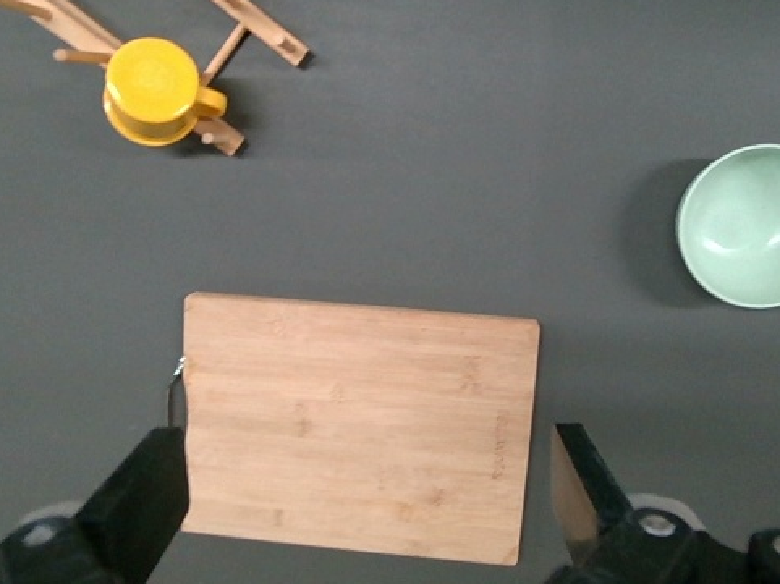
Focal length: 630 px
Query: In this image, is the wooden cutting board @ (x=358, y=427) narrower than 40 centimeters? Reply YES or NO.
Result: YES
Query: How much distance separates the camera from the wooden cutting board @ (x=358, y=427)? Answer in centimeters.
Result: 59.3 centimeters
